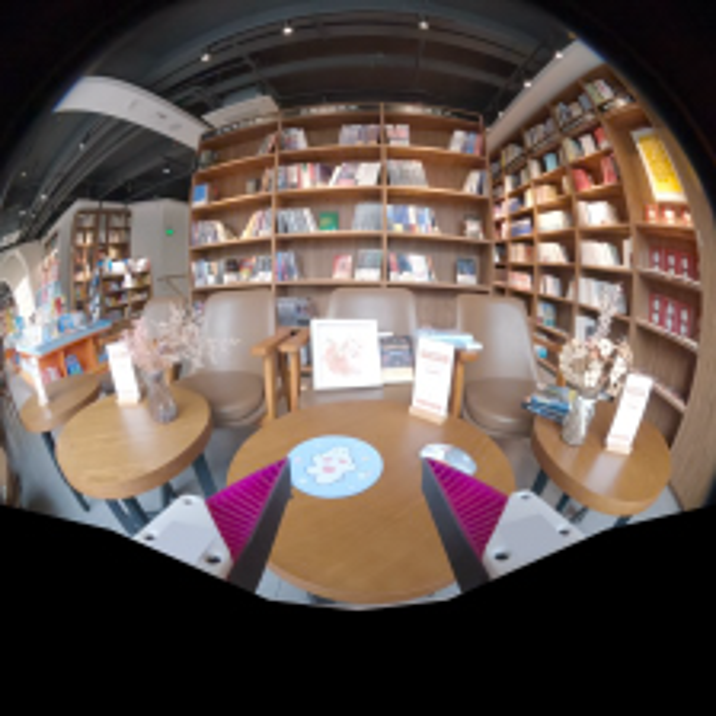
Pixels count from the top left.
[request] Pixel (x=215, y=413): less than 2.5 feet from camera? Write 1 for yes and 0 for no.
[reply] 0
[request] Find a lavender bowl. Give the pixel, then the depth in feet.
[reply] This image doesn't seem to have a lavender bowl in it.
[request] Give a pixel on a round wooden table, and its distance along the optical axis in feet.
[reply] (x=369, y=433), 2.2 feet
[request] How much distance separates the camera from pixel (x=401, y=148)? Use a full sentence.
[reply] The distance from the camera to pixel (x=401, y=148) comes out to 5.5 feet.
